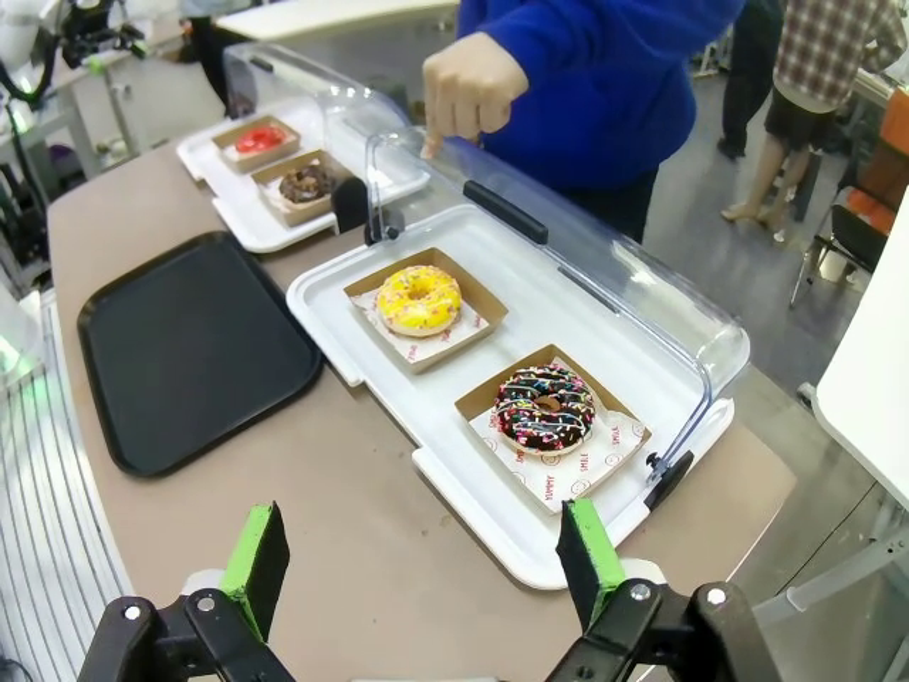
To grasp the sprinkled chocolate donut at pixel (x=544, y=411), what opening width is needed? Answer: approx. 9.2 centimetres
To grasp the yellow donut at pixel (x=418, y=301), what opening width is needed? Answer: approx. 9.3 centimetres
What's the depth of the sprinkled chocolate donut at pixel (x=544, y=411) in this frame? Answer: approx. 46.1 centimetres
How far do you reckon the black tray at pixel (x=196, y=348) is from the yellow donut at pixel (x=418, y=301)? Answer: approx. 27.1 centimetres
